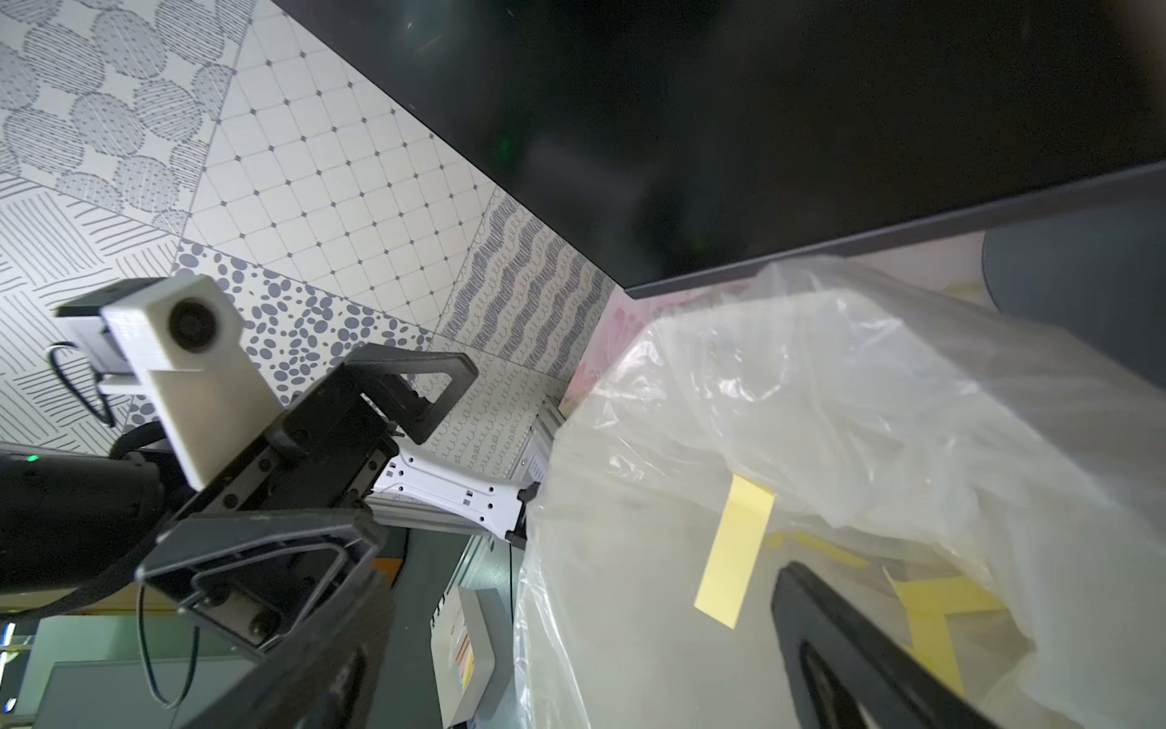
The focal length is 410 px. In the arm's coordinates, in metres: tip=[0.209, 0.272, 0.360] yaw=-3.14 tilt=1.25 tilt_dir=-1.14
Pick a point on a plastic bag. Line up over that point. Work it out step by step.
Plastic bag: pixel (913, 396)
Spot straight below the gripper: (944, 628)
Error right in the picture ≈ 0.060 m, ignoring height (the point only appears left of the landing spot because of the viewpoint)
Error up in the picture ≈ 0.055 m
Picture right, in the arm's axes = (cos(yaw), sin(yaw)) = (cos(-3.14), sin(-3.14)) = (-1.000, -0.002)
Picture up, in the arm's axes = (-sin(yaw), cos(yaw)) = (0.002, -1.000)
Move = error right × picture right + error up × picture up = 0.060 × (-1.000, -0.002) + 0.055 × (0.002, -1.000) = (-0.060, -0.055) m
New position = tip + move = (0.209, 0.272) + (-0.060, -0.055) = (0.149, 0.217) m
Length of the move = √((-0.060)² + (-0.055)²) = 0.081 m
Lined up before the move (within 0.02 m)? 0.081 ≥ 0.02, so no
